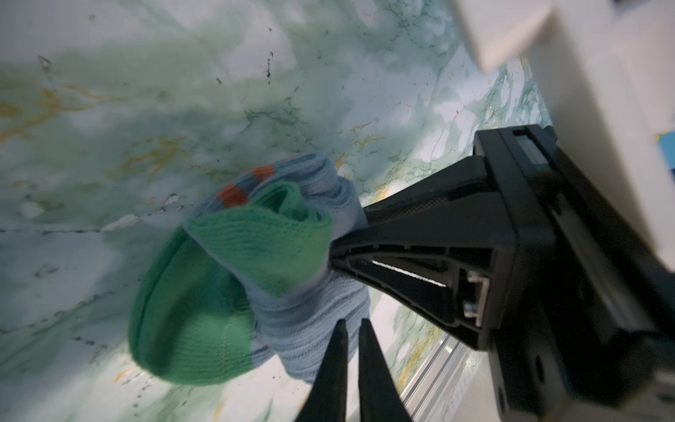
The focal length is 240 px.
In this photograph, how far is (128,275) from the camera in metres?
0.094

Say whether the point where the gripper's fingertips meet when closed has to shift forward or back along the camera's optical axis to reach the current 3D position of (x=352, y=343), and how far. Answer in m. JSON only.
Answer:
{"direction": "forward", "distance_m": 0.023}

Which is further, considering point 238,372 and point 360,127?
point 360,127

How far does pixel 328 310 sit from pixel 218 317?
0.049m

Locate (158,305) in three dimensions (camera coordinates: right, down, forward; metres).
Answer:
(-0.070, 0.037, 0.086)

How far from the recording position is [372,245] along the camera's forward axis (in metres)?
0.099

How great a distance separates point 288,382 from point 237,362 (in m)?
0.050

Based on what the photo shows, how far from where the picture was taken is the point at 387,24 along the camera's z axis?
166 millimetres

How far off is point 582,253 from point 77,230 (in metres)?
0.160

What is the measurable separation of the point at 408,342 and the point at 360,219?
0.180m

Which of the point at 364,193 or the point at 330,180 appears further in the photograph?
the point at 364,193

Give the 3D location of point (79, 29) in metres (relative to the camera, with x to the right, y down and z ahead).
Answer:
(-0.092, -0.052, 0.079)

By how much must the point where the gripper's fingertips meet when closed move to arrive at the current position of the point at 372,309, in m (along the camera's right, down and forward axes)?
(0.018, 0.034, 0.094)

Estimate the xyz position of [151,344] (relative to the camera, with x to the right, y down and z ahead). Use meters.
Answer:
(-0.074, 0.051, 0.087)

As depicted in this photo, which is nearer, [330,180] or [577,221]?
[577,221]

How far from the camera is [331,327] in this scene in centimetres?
11.0

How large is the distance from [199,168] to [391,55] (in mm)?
144

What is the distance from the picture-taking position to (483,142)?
0.105 meters

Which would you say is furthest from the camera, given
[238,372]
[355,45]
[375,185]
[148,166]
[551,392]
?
[375,185]

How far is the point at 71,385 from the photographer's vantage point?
0.088m

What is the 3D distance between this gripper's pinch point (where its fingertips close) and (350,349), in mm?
30

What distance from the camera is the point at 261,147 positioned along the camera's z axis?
12.1 cm

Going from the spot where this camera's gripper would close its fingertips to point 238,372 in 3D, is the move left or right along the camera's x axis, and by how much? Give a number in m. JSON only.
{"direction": "left", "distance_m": 0.054}

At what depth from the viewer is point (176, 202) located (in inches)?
3.98

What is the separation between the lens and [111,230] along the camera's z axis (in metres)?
0.090

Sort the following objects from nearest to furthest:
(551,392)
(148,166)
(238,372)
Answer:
1. (551,392)
2. (148,166)
3. (238,372)
